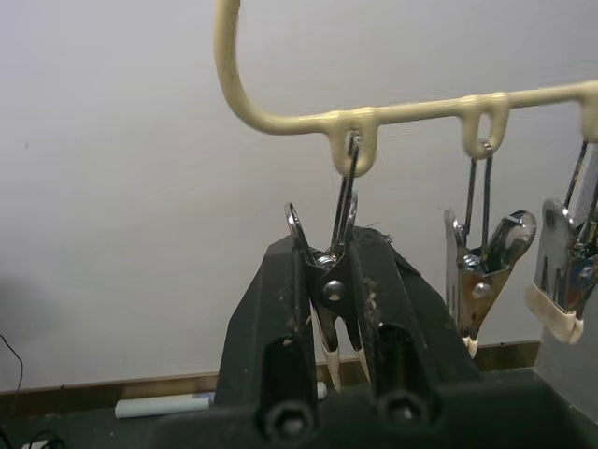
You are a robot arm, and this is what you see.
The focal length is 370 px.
Prompt: Depth of pixel (553, 423) from the viewer in cm? Round it.
Response: Approximately 5 centimetres.

Prompt: Is pixel (175, 405) more remote from the camera than pixel (22, 150)? (Y/N)
Response: Y

Prompt: Estimate how far from the lens pixel (590, 121) is. (in cm) Round it.
Response: Pixel (590, 121) sits about 15 centimetres away.

